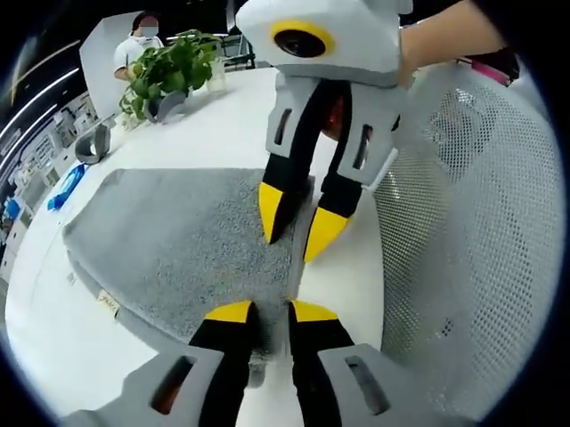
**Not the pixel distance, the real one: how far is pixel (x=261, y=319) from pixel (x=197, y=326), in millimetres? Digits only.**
48

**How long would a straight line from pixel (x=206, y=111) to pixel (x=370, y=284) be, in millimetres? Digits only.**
535

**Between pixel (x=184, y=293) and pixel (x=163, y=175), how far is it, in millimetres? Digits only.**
173

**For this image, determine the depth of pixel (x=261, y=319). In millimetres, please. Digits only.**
116

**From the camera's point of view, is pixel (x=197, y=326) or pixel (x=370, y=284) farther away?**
pixel (x=370, y=284)

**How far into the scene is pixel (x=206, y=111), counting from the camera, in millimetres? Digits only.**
437

